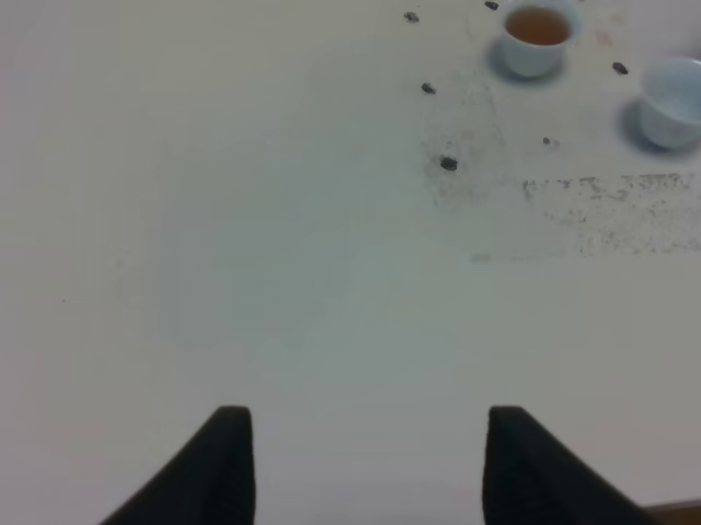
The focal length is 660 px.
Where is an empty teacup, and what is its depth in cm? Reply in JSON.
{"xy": [669, 100], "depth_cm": 44.5}
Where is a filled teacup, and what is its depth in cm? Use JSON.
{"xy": [536, 37], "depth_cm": 46.8}
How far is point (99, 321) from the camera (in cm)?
36.1
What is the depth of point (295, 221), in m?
0.40
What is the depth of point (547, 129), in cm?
45.2
